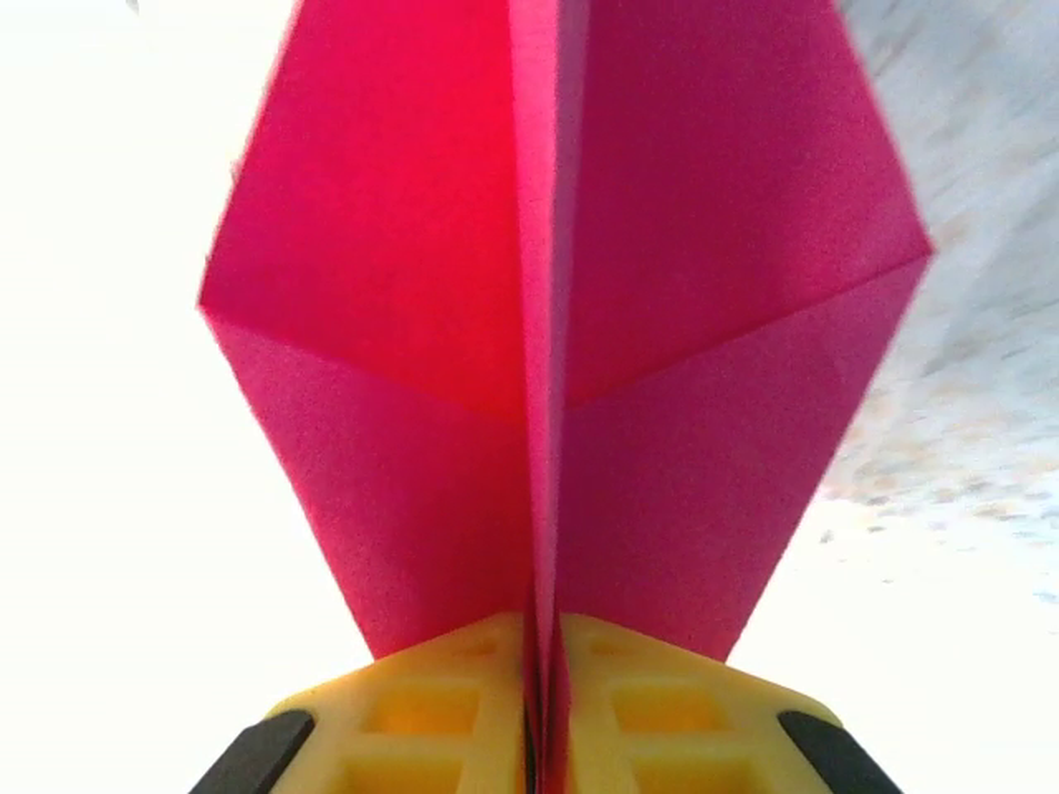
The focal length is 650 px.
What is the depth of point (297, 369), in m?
0.10
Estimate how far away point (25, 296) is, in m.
0.13
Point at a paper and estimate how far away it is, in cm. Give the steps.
Location: (460, 207)
Edge pixels: (245, 159), (833, 449)
Apparent span = √((833 - 245)² + (449 - 159)²) = 656 px
Actual span ≈ 10.1 cm
Distance from the camera = focal length × actual span / apparent span = 650 × 10.1 / 656 = 10.0 cm
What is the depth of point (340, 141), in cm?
9.4
